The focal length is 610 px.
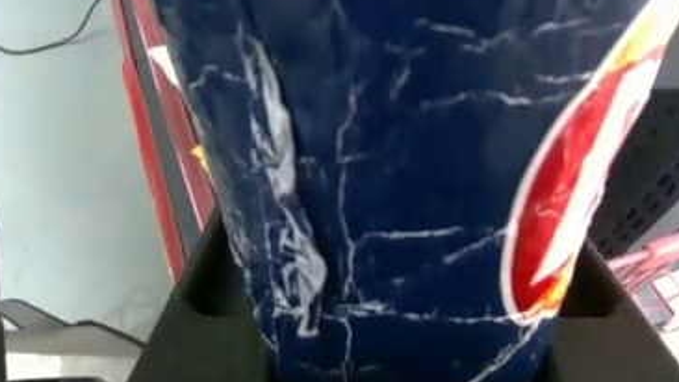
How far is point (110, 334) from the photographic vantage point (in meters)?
0.778

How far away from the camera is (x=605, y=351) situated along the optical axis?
81 mm

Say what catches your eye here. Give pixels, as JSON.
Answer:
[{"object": "blue chip can", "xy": [423, 101]}]

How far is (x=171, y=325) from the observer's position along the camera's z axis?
84 millimetres

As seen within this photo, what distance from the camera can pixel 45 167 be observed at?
1125 millimetres

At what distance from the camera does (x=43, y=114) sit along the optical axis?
1184mm

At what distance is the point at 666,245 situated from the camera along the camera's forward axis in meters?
0.404

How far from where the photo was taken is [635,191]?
44.0 centimetres
